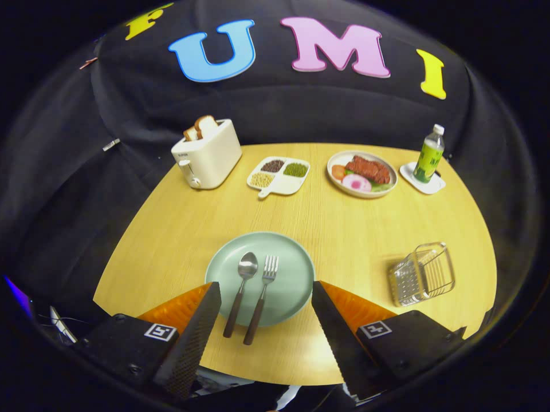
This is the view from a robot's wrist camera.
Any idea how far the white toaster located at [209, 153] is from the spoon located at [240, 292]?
39 cm

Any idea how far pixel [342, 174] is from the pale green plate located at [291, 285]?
36 cm

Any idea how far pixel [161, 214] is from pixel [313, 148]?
58 cm

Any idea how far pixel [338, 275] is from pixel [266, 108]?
64 cm

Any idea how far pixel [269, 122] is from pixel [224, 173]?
29 cm

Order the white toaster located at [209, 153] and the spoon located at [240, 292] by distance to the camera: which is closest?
the spoon

